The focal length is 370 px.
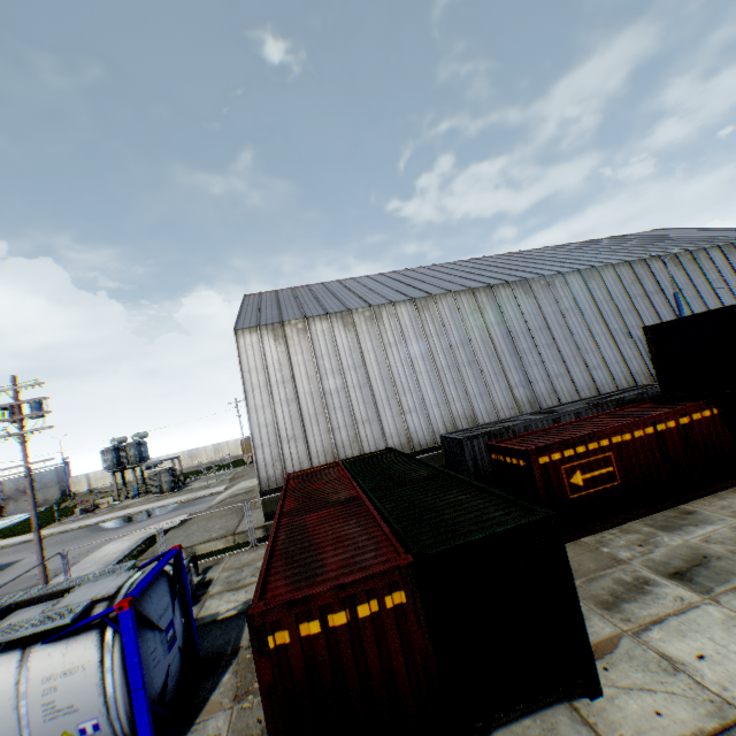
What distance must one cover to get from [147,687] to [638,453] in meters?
14.4

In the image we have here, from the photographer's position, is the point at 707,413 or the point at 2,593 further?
the point at 2,593

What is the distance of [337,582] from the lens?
564cm

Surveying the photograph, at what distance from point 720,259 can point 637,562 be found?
3174cm

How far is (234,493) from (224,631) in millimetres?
19955

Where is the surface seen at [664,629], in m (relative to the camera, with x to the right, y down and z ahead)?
(5.78, 5.10, 7.18)

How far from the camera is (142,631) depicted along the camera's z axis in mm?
7160

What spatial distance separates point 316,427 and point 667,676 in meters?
16.9

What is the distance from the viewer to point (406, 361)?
75.6 ft

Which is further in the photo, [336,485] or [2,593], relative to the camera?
[2,593]

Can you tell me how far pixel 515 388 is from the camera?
2330 centimetres

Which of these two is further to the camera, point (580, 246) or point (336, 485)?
point (580, 246)

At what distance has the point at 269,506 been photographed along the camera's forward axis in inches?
768

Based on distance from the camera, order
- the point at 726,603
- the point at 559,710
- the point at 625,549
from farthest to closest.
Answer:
the point at 625,549, the point at 726,603, the point at 559,710

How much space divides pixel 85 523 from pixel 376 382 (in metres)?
31.8

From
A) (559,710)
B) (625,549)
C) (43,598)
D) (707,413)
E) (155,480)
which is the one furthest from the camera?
(155,480)

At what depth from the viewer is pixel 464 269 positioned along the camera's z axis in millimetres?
32781

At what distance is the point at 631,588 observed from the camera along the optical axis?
8.57 metres

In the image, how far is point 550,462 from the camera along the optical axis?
37.8 ft

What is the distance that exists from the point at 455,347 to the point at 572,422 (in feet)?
33.4

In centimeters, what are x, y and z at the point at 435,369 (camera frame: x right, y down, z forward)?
(421, 11, 2305)

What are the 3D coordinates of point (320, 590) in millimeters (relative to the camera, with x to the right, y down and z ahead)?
(-715, 3335, 5516)

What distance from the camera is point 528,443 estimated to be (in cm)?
1275
